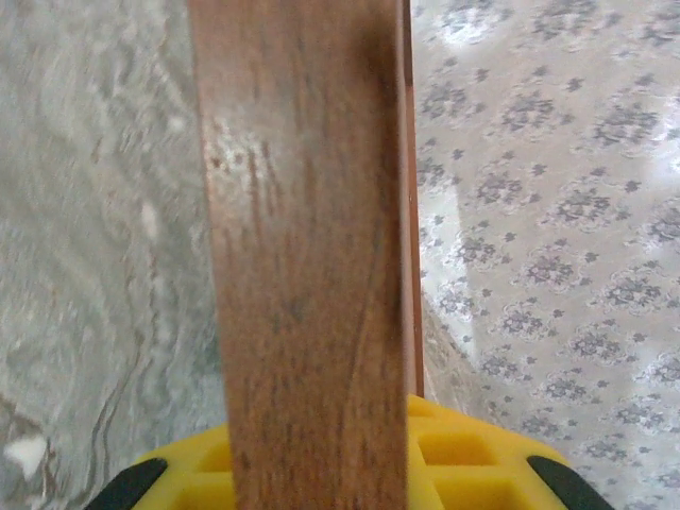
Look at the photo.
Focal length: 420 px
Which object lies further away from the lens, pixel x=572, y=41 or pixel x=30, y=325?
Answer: Pixel x=572, y=41
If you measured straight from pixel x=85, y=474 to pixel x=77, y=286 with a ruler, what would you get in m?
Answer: 0.122 m
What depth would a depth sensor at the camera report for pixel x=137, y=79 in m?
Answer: 0.384 m
